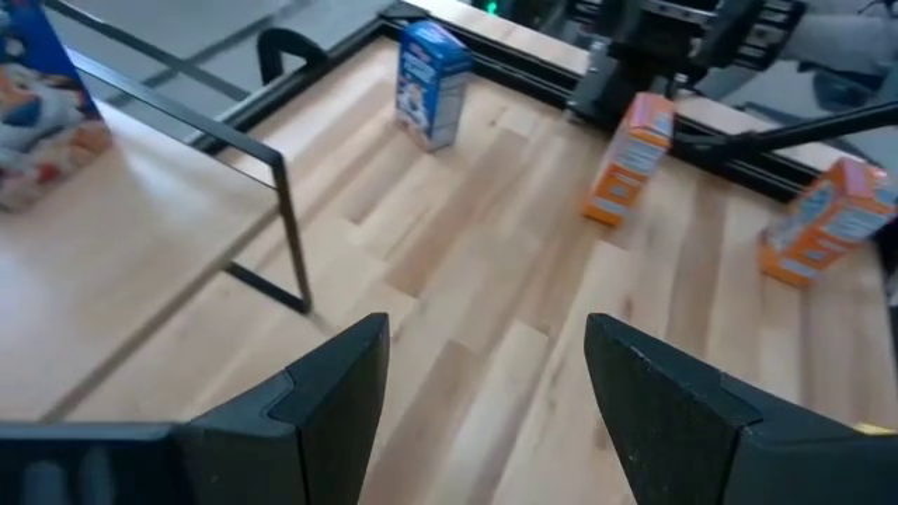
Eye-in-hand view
Prompt: How far off is the orange box near (640, 140) from the fingertips in each gripper direction?
A) 16.7 cm to the left; 1.2 cm up; 34.4 cm forward
B) 16.7 cm to the right; 1.2 cm up; 34.4 cm forward
Response: B) 16.7 cm to the right; 1.2 cm up; 34.4 cm forward

Prompt: If I wanted my jaws lined up with the blue cereal box near (435, 58), how far would I slide sideways?
A) 2.8 cm to the right
B) 2.8 cm to the left
Response: B) 2.8 cm to the left

Prompt: How far back from the lens is the blue cereal box near (435, 58)?
A) 71.6 cm
B) 111.5 cm
C) 46.0 cm
D) 29.5 cm
Response: C) 46.0 cm

Prompt: I'm the arm. In my wrist camera, how far is the blue cereal box near (435, 58) above or below where I'm pointing?
A) 8.8 cm up
B) 8.8 cm down
Response: A) 8.8 cm up

